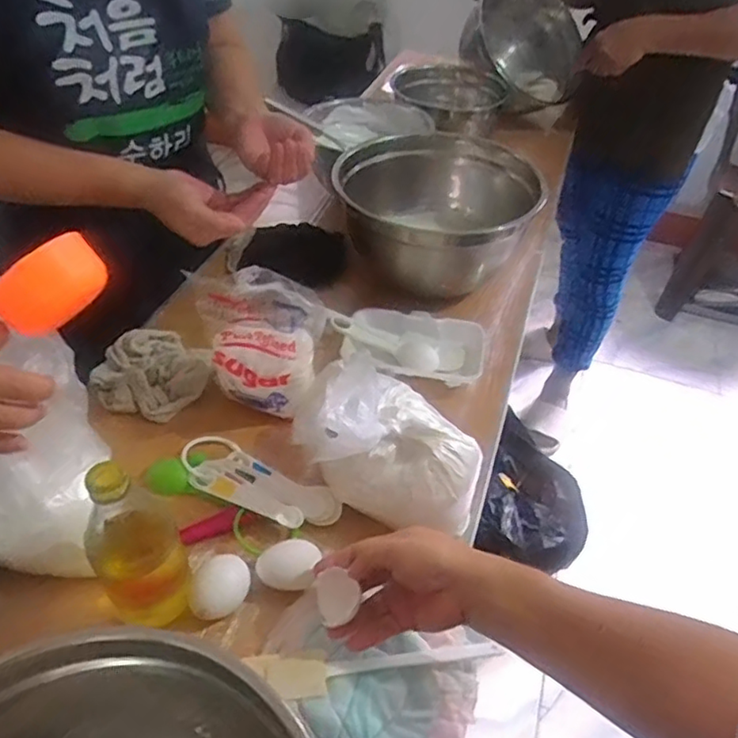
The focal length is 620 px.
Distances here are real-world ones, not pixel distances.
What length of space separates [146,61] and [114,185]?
151 millimetres

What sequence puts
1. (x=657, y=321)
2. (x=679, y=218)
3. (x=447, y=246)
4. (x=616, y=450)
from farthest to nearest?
(x=679, y=218)
(x=657, y=321)
(x=616, y=450)
(x=447, y=246)

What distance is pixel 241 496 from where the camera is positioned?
23.41 inches

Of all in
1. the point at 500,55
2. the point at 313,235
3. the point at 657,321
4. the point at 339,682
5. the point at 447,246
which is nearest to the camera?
the point at 339,682

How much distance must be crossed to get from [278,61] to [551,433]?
167.6 centimetres

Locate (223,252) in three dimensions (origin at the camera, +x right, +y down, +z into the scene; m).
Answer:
(-0.213, -0.170, 0.912)

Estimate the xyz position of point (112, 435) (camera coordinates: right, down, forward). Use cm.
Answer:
(-28.0, 7.2, 67.7)

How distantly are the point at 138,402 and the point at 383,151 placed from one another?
47.8 centimetres

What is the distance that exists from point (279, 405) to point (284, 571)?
189 millimetres

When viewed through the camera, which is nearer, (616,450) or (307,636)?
(307,636)

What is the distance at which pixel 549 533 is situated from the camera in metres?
1.267

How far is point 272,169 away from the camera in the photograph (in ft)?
2.044

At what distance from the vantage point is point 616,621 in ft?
1.275

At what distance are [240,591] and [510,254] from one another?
1.942 ft

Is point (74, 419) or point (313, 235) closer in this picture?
point (74, 419)

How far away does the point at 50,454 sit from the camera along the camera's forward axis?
0.520m

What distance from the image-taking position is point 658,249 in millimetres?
2356

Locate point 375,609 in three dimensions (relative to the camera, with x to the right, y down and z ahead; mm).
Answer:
(5, 192, 496)

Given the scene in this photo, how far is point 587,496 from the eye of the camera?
1838 millimetres

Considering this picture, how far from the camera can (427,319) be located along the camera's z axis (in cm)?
78.9

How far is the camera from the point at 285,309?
58.8cm

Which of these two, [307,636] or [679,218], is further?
[679,218]

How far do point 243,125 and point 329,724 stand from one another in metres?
0.575
